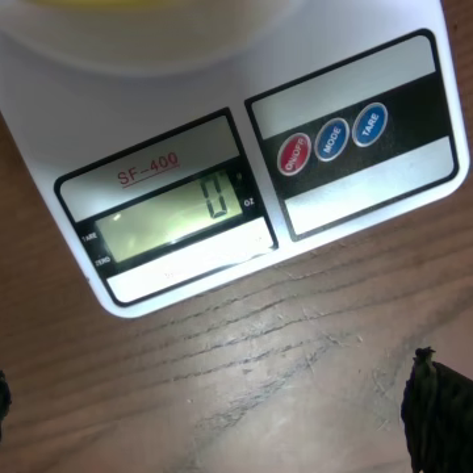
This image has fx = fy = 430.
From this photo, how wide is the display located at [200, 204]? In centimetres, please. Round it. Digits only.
2
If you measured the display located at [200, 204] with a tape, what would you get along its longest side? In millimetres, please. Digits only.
52
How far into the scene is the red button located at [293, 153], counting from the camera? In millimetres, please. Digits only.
153
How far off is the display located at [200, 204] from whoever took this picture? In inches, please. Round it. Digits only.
6
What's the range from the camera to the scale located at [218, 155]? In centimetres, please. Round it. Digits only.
15
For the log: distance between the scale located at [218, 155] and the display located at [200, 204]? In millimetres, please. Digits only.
19
